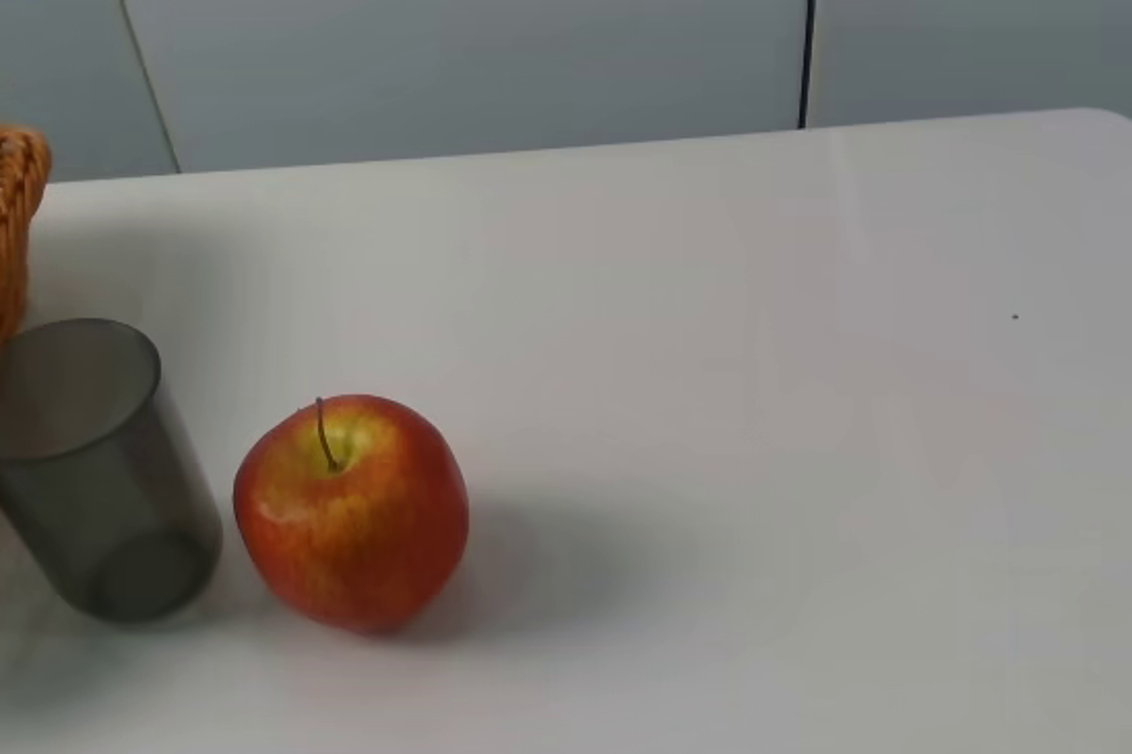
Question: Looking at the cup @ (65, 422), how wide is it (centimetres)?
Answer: Just about 6.4 cm.

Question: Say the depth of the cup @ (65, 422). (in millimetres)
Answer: The depth is 433 mm.

